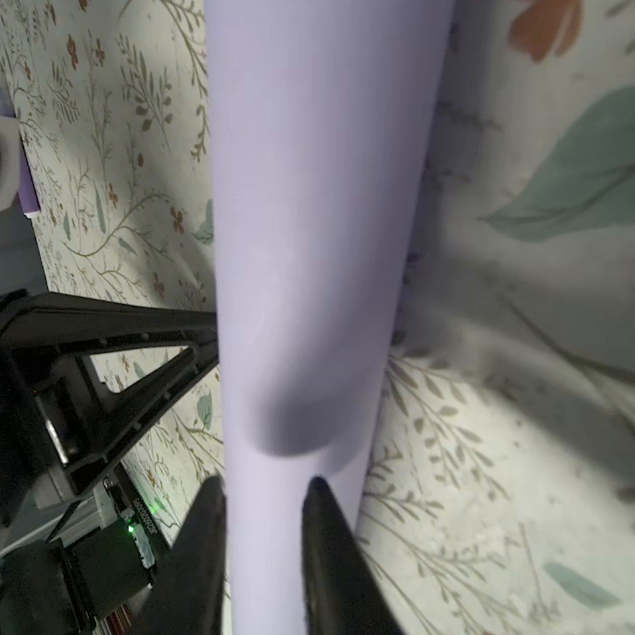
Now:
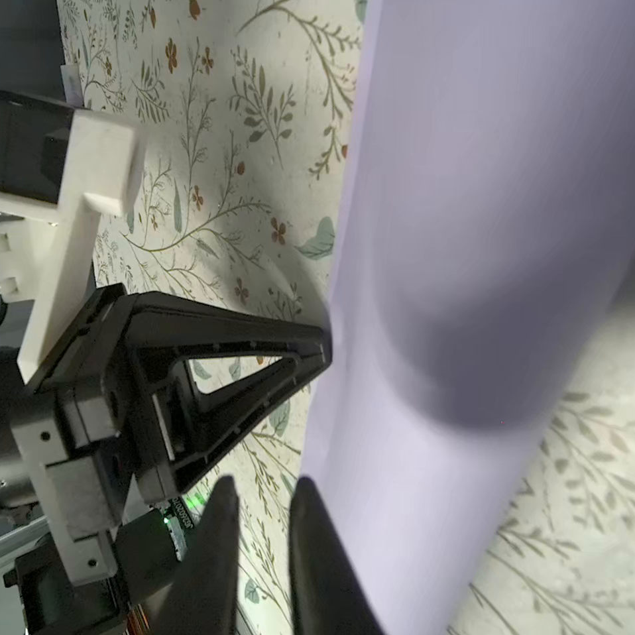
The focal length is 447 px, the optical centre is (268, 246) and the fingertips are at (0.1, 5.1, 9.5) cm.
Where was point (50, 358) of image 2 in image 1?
out of view
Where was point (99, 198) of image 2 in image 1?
out of view
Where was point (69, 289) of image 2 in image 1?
out of view
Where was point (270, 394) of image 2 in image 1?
[170, 385]
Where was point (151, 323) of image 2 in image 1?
[34, 323]
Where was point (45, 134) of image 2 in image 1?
out of view
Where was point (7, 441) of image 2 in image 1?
out of view
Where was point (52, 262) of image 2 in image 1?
out of view
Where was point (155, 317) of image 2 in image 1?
[41, 317]
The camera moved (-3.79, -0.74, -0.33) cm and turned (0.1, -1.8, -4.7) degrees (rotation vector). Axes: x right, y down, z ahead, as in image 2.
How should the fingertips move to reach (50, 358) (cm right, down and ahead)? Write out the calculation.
In image 1: out of view, so can't triangulate
Depth by eye ≈ 15.2 cm
Right of the camera ≈ -7.4 cm
Down from the camera ≈ 3.5 cm
From the fingertips = (right, down, depth) − fingertips = (-7.4, 3.5, 15.2) − (0.1, 5.1, 9.5) = (-7.5, -1.6, 5.7) cm
Between the fingers? no
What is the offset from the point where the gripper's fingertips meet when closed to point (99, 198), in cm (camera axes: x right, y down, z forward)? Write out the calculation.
In image 1: out of view, so can't triangulate
Depth by eye ≈ 14.5 cm
Right of the camera = (x − centre x) × depth ÷ focal length = (99 − 268) × 14.5 ÷ 447 = -5.5 cm
Down from the camera = (y − centre y) × depth ÷ focal length = (198 − 246) × 14.5 ÷ 447 = -1.6 cm
From the fingertips = (right, down, depth) − fingertips = (-5.5, -1.6, 14.5) − (0.1, 5.1, 9.5) = (-5.6, -6.7, 5.0) cm
Between the fingers? no
